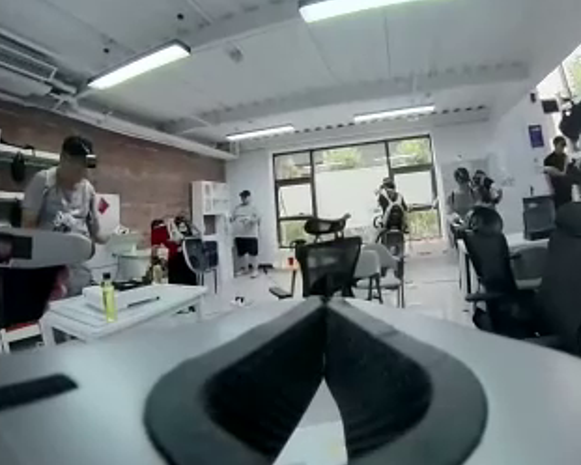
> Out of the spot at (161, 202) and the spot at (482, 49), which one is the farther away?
My answer is the spot at (161, 202).
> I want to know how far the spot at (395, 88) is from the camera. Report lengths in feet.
It's 10.4ft away.
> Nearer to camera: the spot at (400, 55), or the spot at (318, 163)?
The spot at (400, 55) sits closer.
